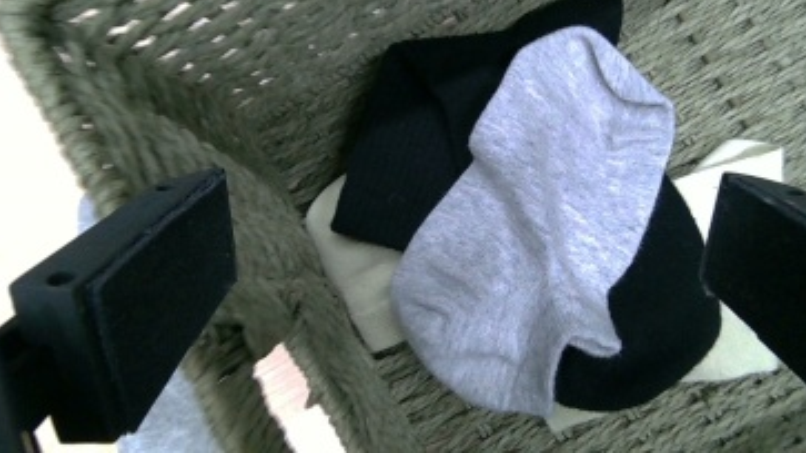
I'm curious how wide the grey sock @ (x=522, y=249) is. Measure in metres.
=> 0.066 metres
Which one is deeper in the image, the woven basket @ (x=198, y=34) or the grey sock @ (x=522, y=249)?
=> the grey sock
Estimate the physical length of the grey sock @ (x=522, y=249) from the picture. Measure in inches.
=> 5.3 inches
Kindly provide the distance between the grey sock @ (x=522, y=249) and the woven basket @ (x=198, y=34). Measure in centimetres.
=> 11.9 centimetres
